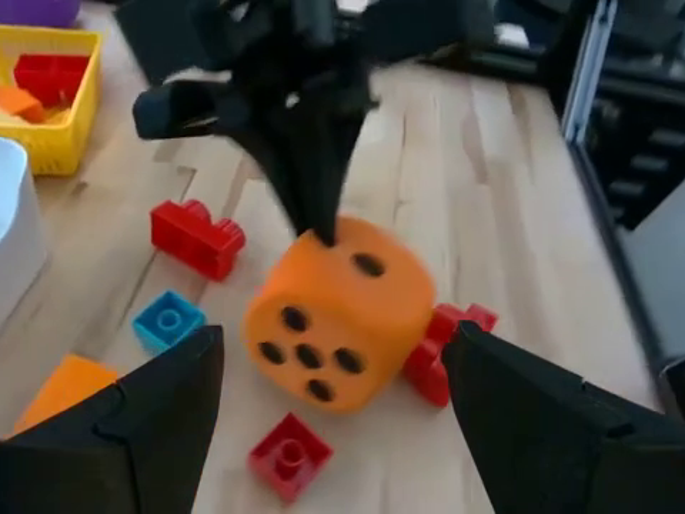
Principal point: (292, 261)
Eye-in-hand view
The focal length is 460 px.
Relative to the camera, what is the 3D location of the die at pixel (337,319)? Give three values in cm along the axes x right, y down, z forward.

(2.1, 2.7, 21.5)

